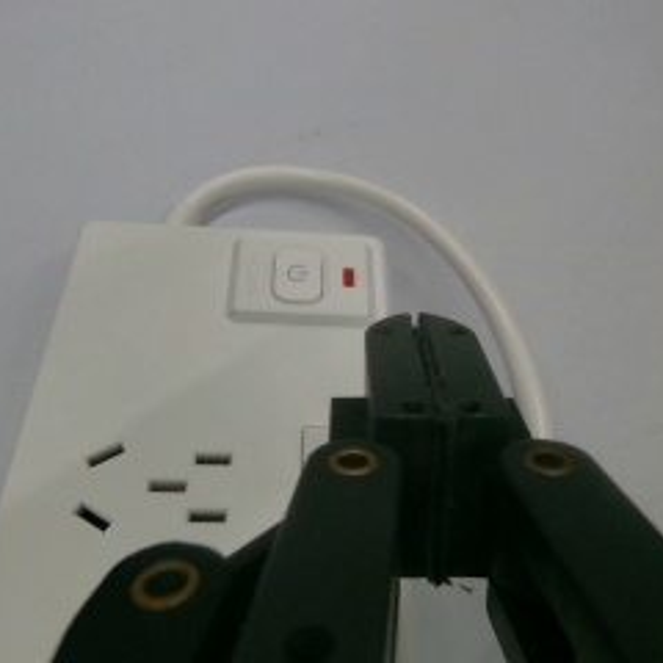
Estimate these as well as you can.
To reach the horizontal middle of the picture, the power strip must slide right.
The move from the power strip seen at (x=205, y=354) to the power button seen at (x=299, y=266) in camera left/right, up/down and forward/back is 0.022 meters to the right, 0.024 meters up and 0.016 meters forward.
